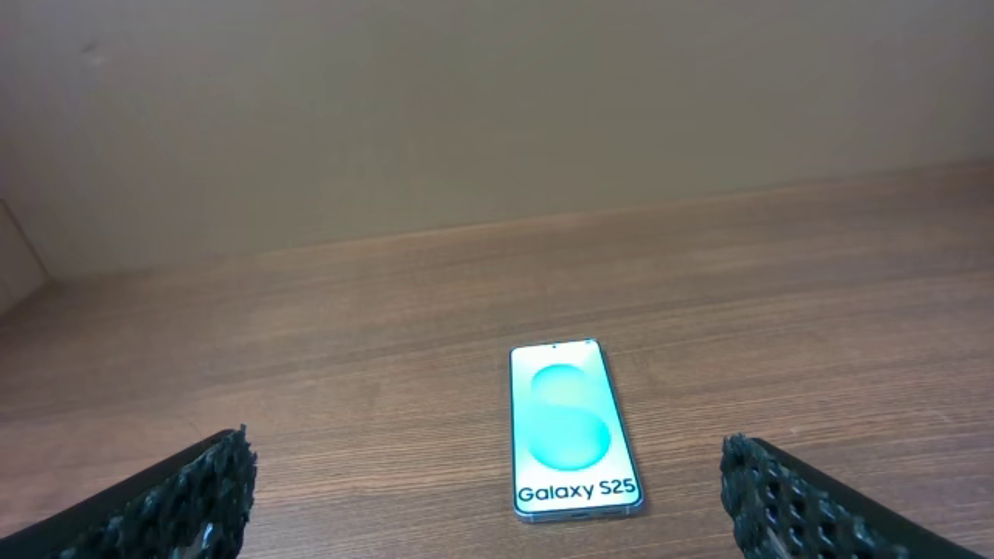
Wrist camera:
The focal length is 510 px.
(1) Test: the phone at (575, 474) width greater than 3 centimeters? True or false?
Solution: True.
